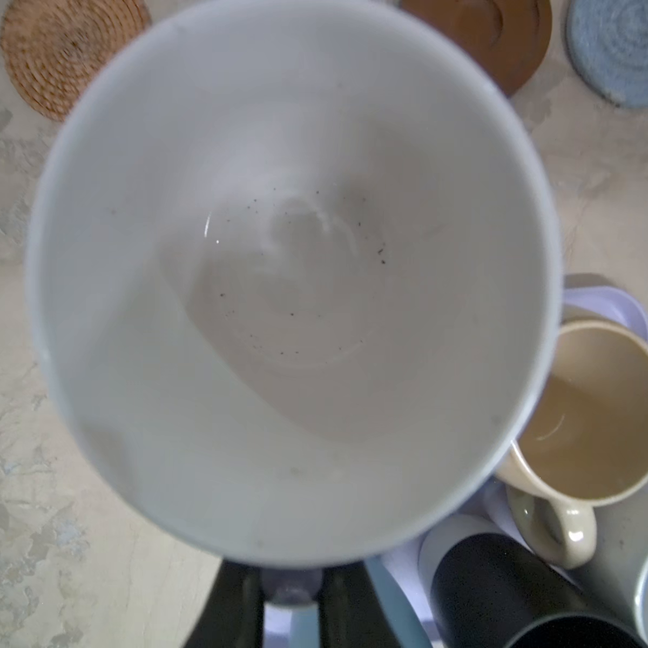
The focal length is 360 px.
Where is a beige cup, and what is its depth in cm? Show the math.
Position in the image: (587, 451)
Endpoints: (541, 556), (634, 334)
Size in pixels = √((634 - 541)² + (556 - 334)²) = 241 px
Physical size ≈ 12.3 cm
Distance from the camera = focal length · physical size / size in pixels = 360 · 12.3 / 241 = 18.4 cm
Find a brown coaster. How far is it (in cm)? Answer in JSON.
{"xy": [58, 36], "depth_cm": 25.8}
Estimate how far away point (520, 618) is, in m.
0.166
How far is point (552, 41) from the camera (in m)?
0.268
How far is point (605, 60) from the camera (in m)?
0.262
